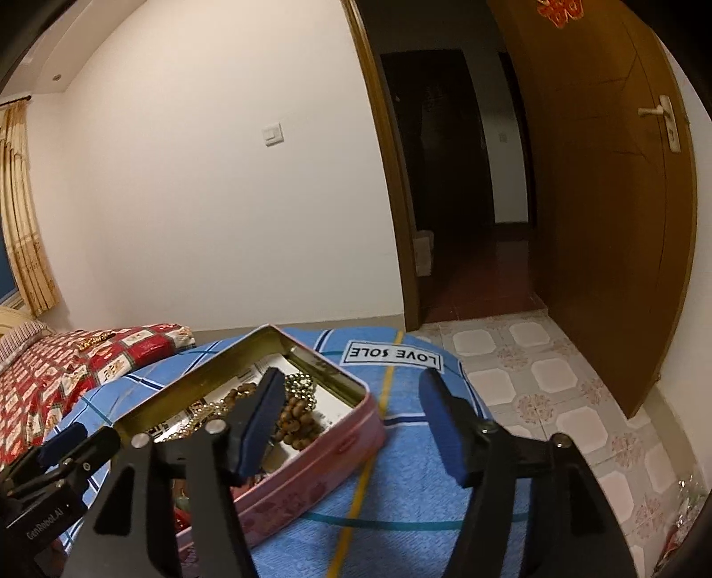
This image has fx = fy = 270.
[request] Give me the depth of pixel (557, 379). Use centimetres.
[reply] 82cm.
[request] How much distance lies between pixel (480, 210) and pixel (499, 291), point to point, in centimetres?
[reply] 137cm.
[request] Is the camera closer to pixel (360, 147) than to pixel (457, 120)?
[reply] Yep.
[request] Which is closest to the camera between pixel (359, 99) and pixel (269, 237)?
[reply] Pixel (359, 99).
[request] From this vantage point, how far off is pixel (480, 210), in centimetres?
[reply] 248cm.
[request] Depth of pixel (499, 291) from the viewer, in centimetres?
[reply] 154cm.
